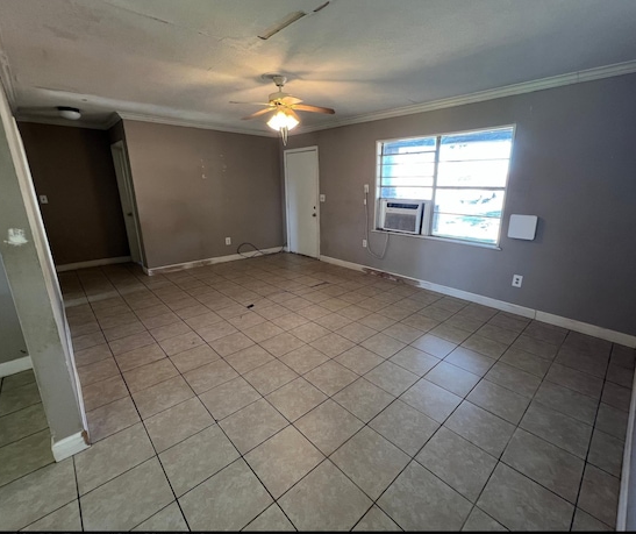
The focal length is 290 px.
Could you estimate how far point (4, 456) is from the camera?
1.78m

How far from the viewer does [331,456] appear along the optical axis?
1643 millimetres

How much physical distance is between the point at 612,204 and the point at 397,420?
2.57m

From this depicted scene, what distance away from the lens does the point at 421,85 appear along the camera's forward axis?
8.80 ft

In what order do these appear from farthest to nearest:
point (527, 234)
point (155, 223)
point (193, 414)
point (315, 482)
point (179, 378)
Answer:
point (155, 223) → point (527, 234) → point (179, 378) → point (193, 414) → point (315, 482)

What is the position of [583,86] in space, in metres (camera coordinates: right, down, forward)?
(2.29, -1.56, 2.23)

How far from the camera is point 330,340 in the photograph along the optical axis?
9.11 ft

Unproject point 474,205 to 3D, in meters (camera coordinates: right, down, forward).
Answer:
(1.88, -0.74, 3.24)

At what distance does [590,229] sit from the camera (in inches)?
95.2

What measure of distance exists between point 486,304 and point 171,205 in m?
4.87

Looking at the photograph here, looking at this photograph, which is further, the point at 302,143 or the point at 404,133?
the point at 302,143

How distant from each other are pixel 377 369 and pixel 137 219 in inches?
170

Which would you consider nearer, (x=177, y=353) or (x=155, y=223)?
(x=177, y=353)

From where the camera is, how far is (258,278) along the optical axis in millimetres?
4601

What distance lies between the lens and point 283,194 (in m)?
5.93

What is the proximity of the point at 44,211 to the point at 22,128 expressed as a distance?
1.23 m

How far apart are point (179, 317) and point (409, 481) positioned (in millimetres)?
2816

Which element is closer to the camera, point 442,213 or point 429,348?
point 429,348

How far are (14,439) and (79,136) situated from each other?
16.1 ft

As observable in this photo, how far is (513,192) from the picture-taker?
286 cm

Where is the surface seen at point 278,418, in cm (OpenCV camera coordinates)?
(-24, 98, 192)

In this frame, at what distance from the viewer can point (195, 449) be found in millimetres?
1745

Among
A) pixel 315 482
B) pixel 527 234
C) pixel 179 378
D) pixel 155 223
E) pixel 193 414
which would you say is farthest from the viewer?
pixel 155 223
